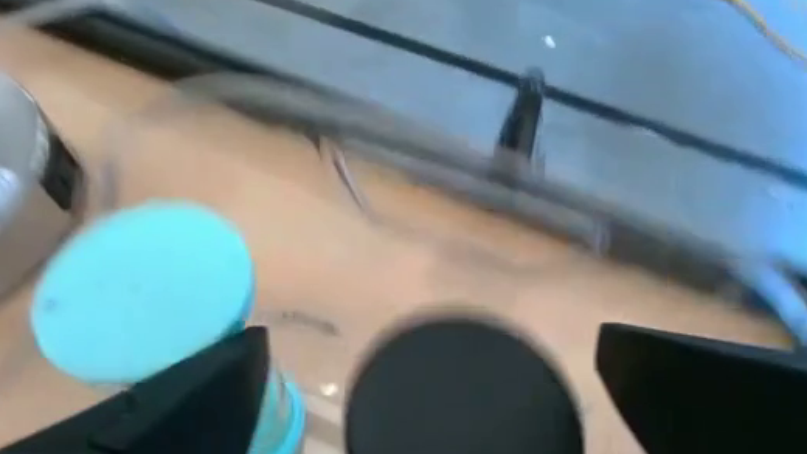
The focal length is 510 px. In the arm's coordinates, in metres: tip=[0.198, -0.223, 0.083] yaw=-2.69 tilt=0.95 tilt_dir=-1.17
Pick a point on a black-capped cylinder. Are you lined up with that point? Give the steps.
Black-capped cylinder: pixel (464, 408)
Going straight down, the gripper lands at: (441, 348)
Offset right in the image ≈ 0.003 m
Offset up in the image ≈ -0.015 m
Image right, in the arm's axes = (cos(yaw), sin(yaw)) = (cos(-2.69), sin(-2.69)) = (-0.900, -0.436)
Image up, in the arm's axes = (-sin(yaw), cos(yaw)) = (0.436, -0.900)
Move = offset right * image right + offset up * image up = 0.003 * (-0.900, -0.436) + (-0.015) * (0.436, -0.900) = (-0.009, 0.012) m
New position = tip + move = (0.198, -0.223) + (-0.009, 0.012) = (0.189, -0.211) m
Distance to move = sqrt((-0.009)^2 + 0.012^2) = 0.015 m
Lined up (within 0.02 m)? 0.015 < 0.02, so yes
